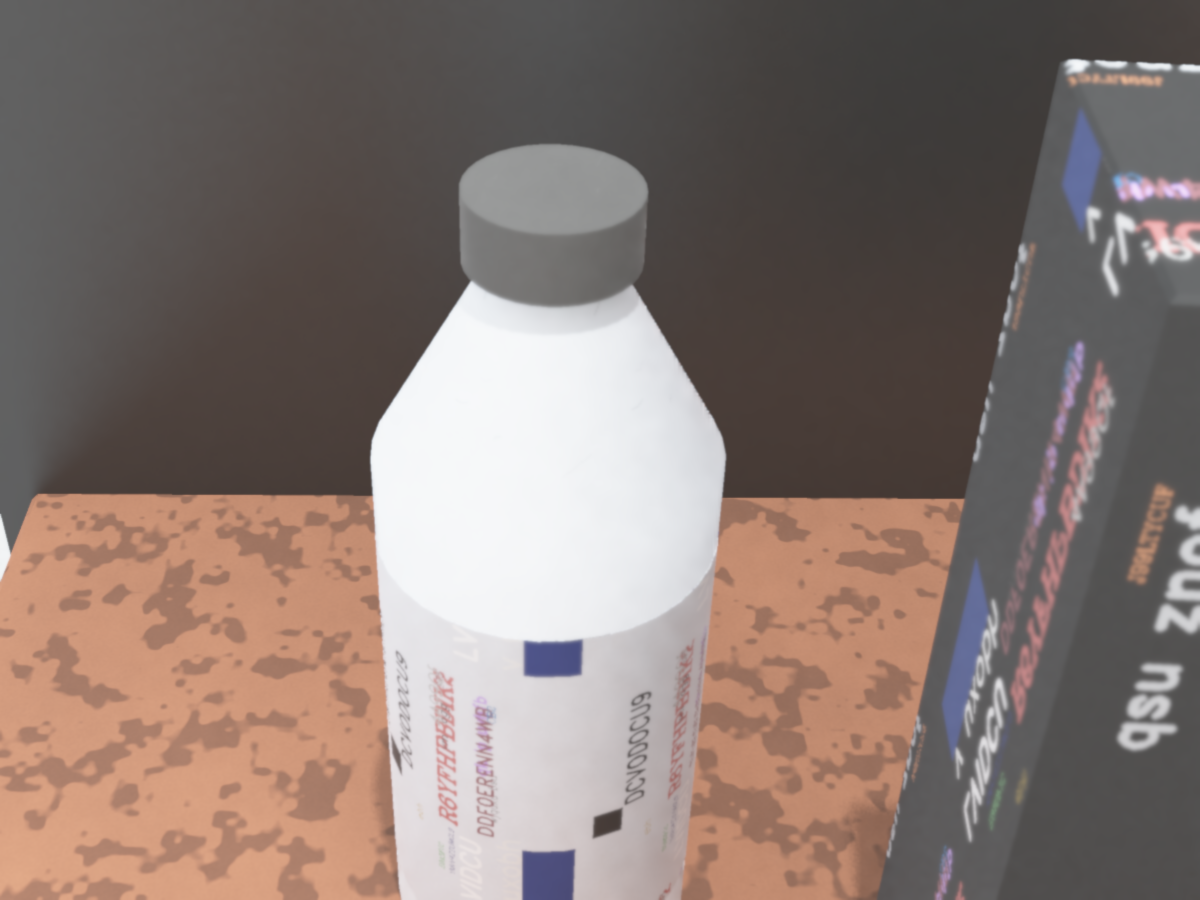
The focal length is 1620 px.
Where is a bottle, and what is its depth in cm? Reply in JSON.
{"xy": [546, 555], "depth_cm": 26.4}
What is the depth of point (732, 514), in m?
0.464
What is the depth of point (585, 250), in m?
0.248
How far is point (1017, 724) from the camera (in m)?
0.224
